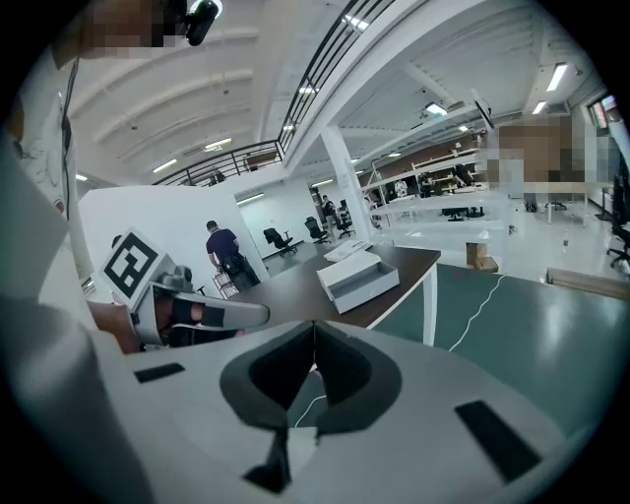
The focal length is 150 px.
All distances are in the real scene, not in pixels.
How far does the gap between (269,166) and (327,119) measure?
2582 mm

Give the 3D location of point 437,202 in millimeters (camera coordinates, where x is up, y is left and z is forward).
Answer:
(617, -1540, 1502)

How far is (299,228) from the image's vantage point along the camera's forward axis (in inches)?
212.36

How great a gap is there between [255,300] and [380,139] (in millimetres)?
4910

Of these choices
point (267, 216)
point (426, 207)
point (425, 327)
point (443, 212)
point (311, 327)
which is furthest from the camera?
point (267, 216)

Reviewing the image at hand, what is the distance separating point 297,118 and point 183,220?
3.292 metres

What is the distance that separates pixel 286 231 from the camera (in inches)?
202.06

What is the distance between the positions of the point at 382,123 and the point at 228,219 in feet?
13.389

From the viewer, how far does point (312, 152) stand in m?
3.134

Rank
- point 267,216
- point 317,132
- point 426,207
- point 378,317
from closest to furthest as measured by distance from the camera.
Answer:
point 378,317, point 426,207, point 317,132, point 267,216

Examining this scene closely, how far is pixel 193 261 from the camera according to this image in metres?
2.191

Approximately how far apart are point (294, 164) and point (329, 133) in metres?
1.751

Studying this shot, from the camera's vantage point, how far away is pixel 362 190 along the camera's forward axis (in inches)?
93.00

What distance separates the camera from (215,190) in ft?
7.915

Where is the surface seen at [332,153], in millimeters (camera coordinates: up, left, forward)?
(1726, -304, 2318)

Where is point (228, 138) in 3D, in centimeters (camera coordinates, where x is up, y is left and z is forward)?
(334.7, 254.3, 339.2)

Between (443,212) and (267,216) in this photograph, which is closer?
(443,212)

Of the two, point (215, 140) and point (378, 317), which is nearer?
point (378, 317)

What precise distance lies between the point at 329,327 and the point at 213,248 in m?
2.804

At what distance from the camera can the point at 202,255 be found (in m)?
2.279

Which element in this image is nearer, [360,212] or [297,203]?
[360,212]

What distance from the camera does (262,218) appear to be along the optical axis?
4901mm

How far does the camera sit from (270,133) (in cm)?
358.5
